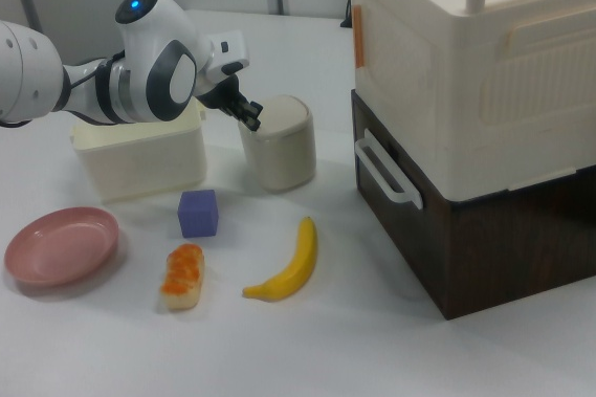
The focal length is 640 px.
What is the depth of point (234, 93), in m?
1.024
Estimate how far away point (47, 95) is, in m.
0.680
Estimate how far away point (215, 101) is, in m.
1.013
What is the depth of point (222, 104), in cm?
102.4
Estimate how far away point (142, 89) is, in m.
0.845
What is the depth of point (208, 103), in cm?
102.0
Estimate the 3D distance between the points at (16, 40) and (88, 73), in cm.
24.5
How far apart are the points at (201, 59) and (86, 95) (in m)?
0.174
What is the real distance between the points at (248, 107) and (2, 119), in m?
0.457
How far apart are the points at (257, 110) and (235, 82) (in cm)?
6.1
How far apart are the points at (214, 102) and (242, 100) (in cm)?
5.3
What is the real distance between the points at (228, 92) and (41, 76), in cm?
39.4
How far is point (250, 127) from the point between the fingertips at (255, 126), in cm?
2.1
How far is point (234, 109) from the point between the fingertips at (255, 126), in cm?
9.6
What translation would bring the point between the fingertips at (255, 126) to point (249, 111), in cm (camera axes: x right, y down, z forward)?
-0.8, -2.0, -10.0
